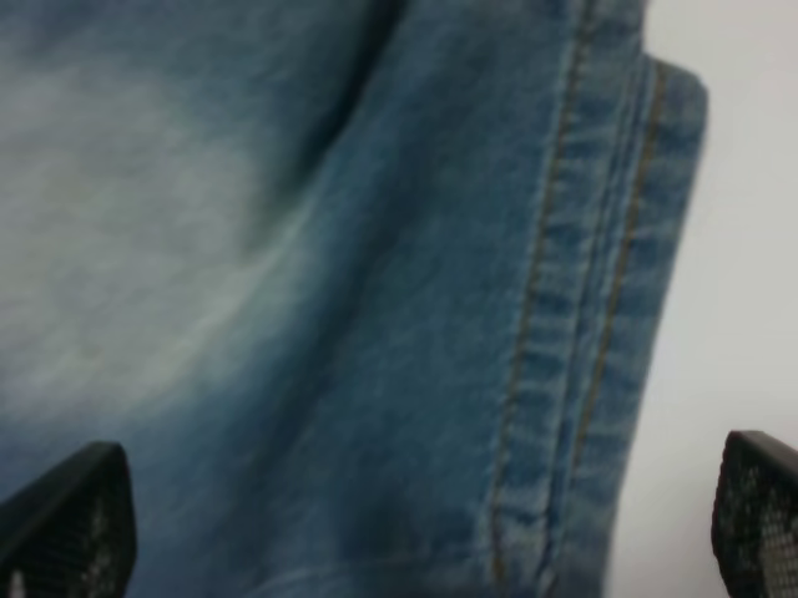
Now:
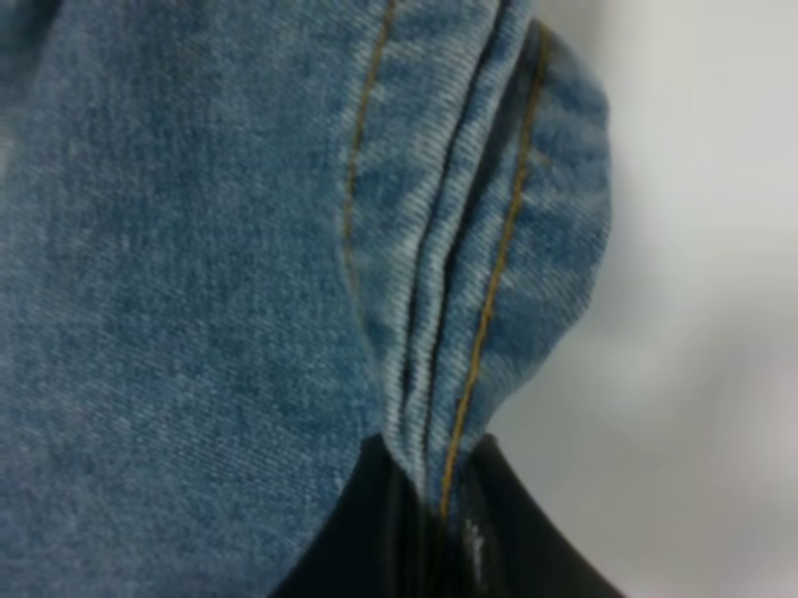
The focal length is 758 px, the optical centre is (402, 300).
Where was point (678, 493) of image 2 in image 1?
out of view
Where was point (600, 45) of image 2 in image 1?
out of view
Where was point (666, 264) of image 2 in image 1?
out of view
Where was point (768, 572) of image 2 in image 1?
out of view
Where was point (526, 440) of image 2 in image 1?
out of view
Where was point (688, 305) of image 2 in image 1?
out of view
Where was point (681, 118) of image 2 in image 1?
out of view
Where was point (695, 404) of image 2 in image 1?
out of view
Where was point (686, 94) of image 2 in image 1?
out of view
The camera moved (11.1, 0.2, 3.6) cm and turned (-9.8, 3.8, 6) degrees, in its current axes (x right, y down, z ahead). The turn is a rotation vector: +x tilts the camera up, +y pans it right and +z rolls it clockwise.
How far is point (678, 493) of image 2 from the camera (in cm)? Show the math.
In image 1: out of view, so can't triangulate
Depth by eye ~ 26.8 cm
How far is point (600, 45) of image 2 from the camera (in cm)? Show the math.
In image 1: out of view, so can't triangulate
Depth by eye ~ 22.6 cm
